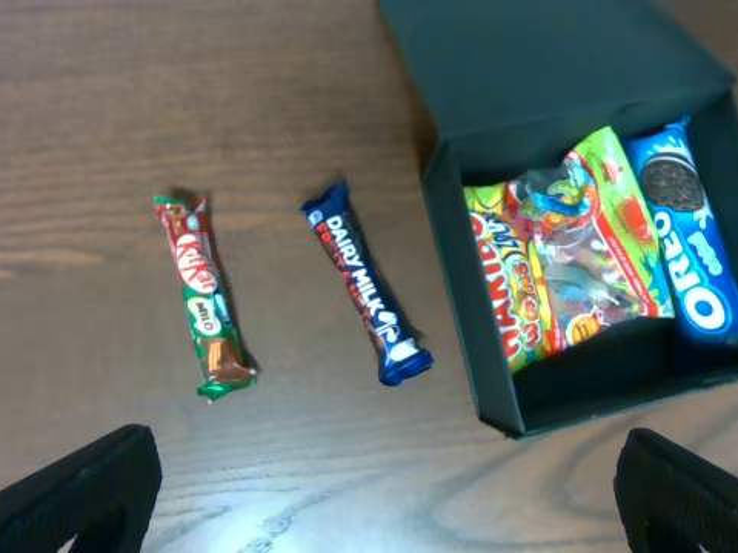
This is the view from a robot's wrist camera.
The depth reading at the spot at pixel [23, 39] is 37.8 centimetres.
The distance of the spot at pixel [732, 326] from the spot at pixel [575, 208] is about 13.0 centimetres.
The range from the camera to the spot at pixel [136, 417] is 34.3 centimetres.
